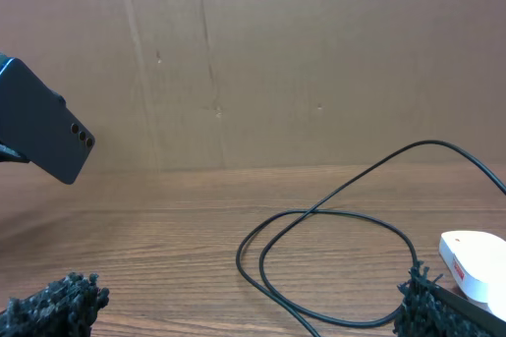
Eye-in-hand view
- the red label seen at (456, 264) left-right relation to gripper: right
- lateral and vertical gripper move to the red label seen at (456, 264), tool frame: right 19 cm and down 13 cm
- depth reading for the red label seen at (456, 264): 30 cm
